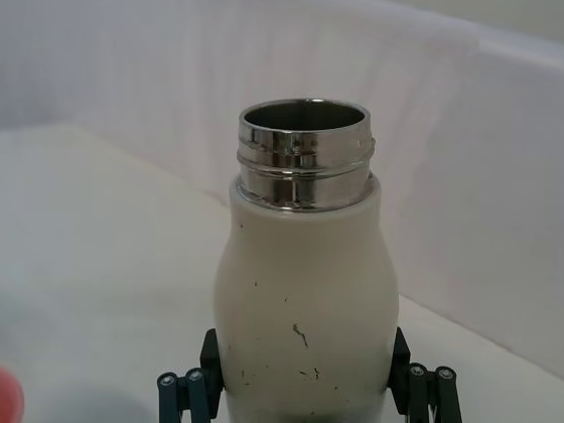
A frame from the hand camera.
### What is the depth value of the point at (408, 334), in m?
0.435 meters.

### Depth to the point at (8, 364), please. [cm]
30.8 centimeters.

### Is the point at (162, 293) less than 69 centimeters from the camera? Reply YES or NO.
YES.

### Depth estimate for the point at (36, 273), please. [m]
0.407 meters.

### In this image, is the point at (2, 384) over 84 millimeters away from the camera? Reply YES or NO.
YES.

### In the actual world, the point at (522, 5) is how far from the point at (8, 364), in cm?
57.5 centimeters.

